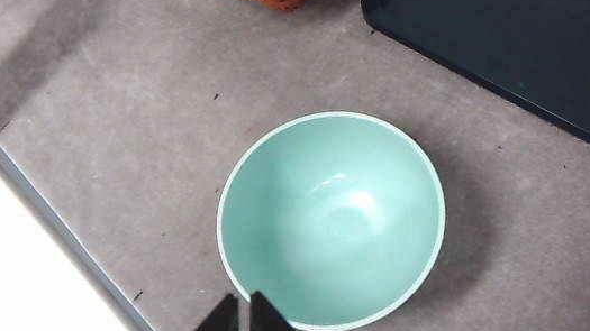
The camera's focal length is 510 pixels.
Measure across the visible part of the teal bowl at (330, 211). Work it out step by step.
Actual span ≈ 11.8 cm
Opposite edges: (237, 164), (427, 274)
Span in pixels = √((427 - 237)² + (274 - 164)²) = 220 px
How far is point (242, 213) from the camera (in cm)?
30.1
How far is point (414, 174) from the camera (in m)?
0.279
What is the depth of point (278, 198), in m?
0.317
